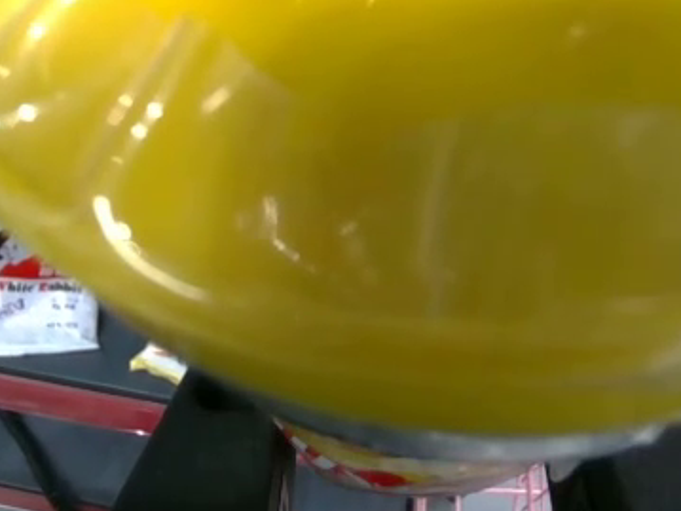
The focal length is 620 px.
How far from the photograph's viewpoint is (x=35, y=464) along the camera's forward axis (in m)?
0.938

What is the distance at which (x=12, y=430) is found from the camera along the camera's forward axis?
96.2 centimetres

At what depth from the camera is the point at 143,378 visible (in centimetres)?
62.9

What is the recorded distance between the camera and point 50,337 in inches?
24.89

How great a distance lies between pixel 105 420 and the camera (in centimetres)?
64.2

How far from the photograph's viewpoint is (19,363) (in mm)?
634

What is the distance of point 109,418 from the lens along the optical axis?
64.1 cm
